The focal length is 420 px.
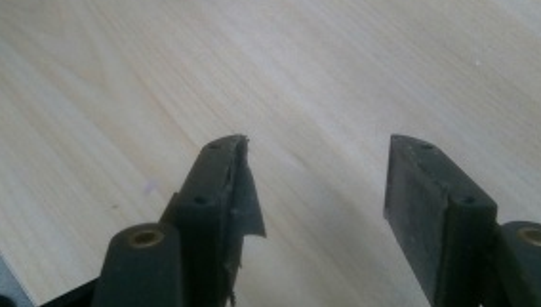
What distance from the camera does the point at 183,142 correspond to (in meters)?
0.154

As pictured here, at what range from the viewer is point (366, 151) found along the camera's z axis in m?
0.150

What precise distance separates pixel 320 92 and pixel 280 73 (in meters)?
0.017

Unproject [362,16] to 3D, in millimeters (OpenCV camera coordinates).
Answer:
(37, -55, 162)

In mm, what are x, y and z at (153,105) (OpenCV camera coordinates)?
(-45, -18, 158)

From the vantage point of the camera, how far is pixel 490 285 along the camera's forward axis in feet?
0.234

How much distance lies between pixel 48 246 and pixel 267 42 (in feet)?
0.359

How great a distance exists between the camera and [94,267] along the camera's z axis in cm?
14.6

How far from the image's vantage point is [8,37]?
168 millimetres

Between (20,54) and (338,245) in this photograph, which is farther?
(20,54)

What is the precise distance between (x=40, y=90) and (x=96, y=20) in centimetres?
3.6

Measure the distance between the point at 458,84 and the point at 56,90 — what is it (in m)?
0.155

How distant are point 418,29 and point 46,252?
16.1cm

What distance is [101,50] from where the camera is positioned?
16.5cm

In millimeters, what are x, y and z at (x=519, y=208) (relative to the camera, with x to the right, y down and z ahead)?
(87, 19, 143)

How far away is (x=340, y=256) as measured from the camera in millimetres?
142

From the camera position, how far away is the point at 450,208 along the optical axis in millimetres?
72

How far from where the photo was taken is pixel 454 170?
8.1 cm

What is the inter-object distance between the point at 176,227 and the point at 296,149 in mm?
85
